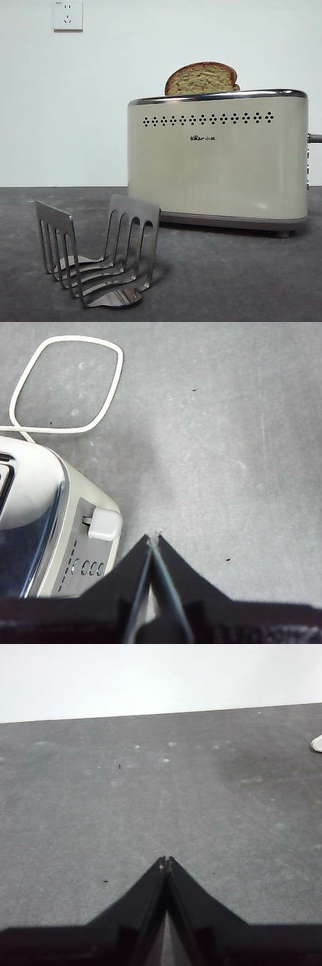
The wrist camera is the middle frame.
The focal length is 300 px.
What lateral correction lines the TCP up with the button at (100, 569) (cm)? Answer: left 6.2 cm
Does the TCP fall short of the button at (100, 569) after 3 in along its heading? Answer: yes
